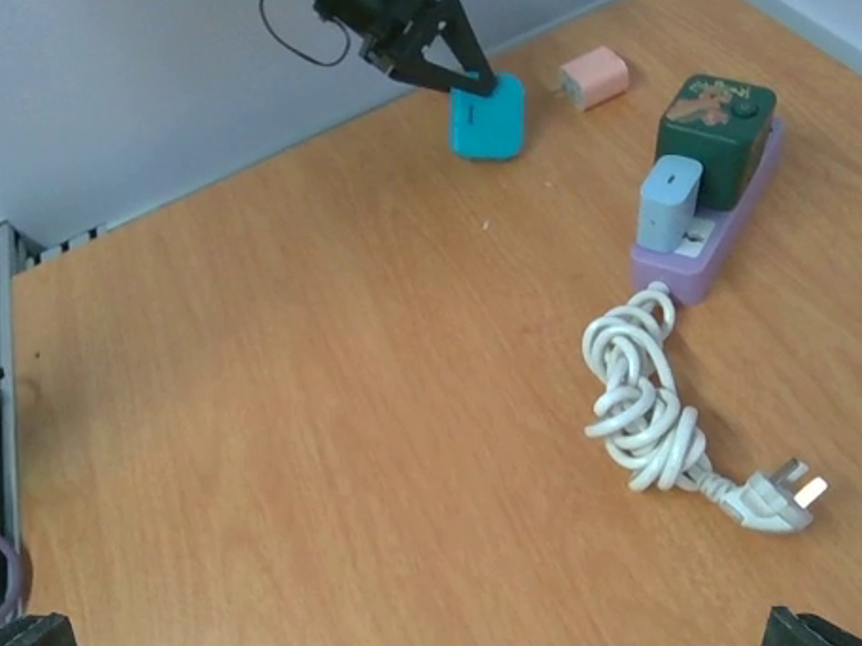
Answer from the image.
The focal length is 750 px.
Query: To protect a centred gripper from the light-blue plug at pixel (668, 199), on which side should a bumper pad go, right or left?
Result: right
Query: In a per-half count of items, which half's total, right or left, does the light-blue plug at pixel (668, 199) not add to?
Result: left
